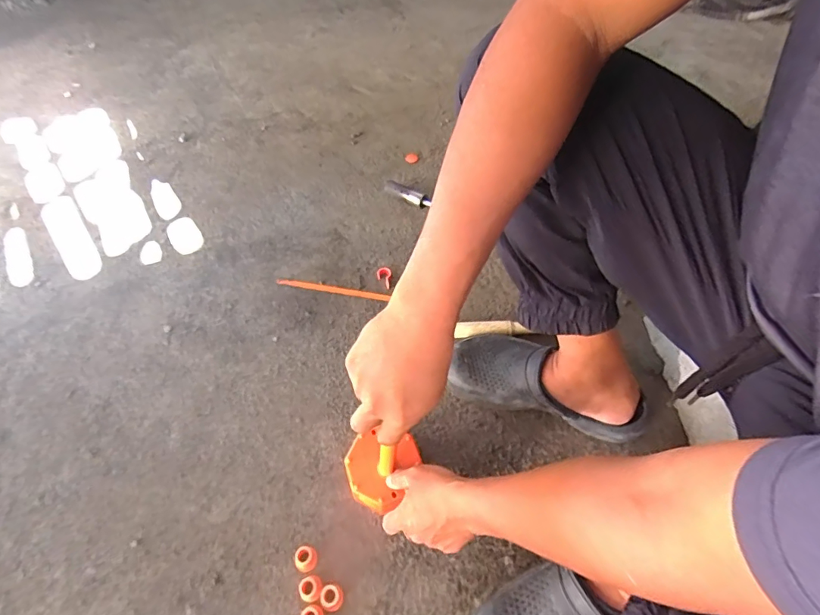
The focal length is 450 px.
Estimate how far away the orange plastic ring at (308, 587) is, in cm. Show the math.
Edge pixels: (311, 574), (311, 603)
True size ≈ 3.5 cm
Size in the image = 603 - 574 = 29 px
Distance = focal length · true size / size in the image = 450 · 3.5 / 29 = 54.3 cm
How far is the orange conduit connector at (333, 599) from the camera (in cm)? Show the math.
Edge pixels: (331, 583), (331, 612)
True size ≈ 3.5 cm
Size in the image = 612 - 583 = 29 px
Distance = focal length · true size / size in the image = 450 · 3.5 / 29 = 54.3 cm
